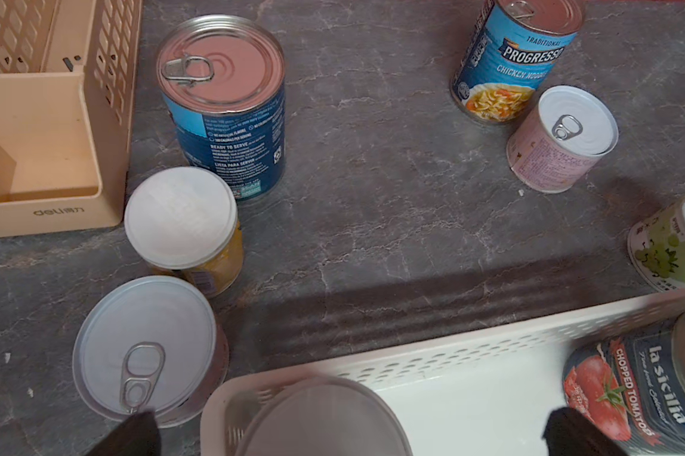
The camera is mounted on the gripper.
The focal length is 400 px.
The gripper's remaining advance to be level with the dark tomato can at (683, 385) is 8.6cm.
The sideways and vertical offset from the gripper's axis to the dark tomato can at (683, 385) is 17.6cm to the right and 9.0cm down.
